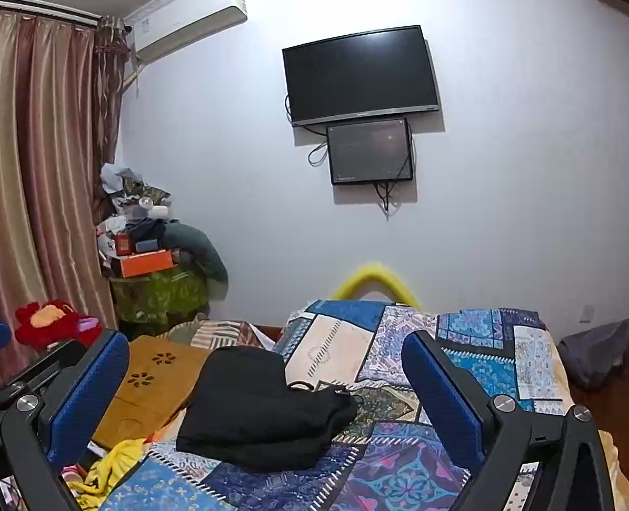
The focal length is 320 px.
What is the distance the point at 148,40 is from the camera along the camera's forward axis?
1557 mm

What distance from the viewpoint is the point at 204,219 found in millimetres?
1854

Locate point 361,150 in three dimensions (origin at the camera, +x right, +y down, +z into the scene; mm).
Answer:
(225, -478, 1430)

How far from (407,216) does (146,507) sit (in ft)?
4.844

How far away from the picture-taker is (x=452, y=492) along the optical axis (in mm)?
308

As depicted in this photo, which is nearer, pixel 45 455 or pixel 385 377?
pixel 45 455

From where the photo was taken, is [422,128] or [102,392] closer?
[102,392]

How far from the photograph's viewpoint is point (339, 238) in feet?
5.378

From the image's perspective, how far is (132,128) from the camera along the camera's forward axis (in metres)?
1.887

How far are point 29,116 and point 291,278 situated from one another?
5.874 feet

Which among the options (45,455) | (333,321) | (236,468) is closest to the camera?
(45,455)

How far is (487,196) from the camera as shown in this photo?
136.5 centimetres

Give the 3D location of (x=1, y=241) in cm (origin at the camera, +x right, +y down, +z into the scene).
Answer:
(-151.1, -5.5, 103.0)

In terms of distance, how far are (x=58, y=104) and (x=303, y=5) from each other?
155.0 centimetres

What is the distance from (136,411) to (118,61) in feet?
7.377

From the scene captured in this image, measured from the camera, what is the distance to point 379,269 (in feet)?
5.238

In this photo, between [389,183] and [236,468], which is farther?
[389,183]

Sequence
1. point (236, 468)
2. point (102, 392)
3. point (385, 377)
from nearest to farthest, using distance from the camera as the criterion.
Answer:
point (102, 392), point (236, 468), point (385, 377)

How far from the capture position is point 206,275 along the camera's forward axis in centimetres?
184.9

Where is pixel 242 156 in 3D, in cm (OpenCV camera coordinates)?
(-38.4, -54.5, 169.2)

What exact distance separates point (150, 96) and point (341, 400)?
216.3 centimetres

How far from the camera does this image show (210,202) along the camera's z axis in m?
1.815

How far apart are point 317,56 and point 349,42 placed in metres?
0.176
